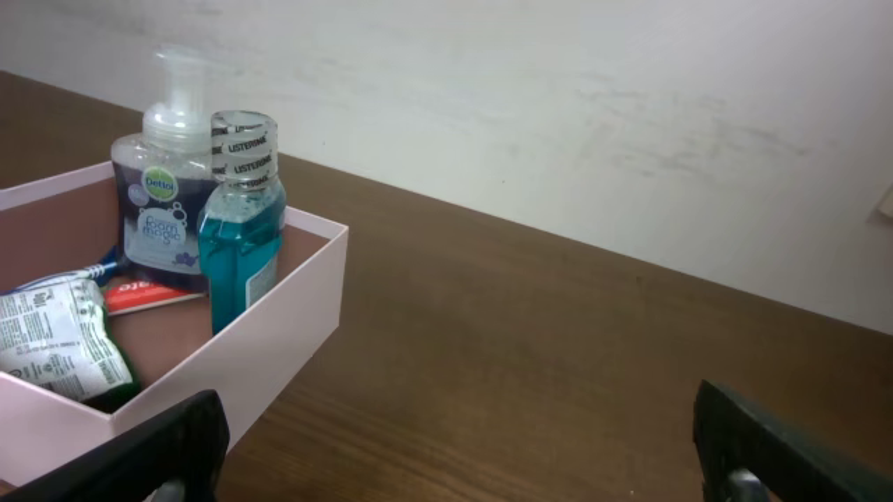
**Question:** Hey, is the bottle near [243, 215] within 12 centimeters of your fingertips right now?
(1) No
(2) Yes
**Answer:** (1) No

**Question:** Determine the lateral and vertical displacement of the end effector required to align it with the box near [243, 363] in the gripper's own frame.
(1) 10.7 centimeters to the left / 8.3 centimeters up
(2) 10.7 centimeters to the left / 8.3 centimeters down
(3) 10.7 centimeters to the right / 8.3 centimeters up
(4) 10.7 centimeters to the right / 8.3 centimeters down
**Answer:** (2) 10.7 centimeters to the left / 8.3 centimeters down

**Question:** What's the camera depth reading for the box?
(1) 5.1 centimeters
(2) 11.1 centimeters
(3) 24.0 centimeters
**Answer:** (3) 24.0 centimeters

